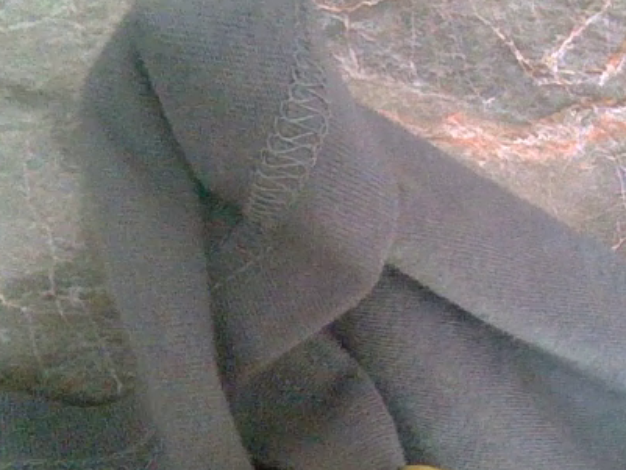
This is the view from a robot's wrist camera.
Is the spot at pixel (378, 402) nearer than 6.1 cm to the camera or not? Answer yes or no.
No

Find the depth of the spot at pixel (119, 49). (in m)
Somewhere near 0.099 m.

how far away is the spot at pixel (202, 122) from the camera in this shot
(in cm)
Estimated at 9.4 cm.

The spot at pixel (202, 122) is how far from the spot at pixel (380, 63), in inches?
~1.6 in

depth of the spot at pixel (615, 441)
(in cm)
Approximately 13.7 cm.

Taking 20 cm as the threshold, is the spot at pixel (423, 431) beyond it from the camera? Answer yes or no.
No

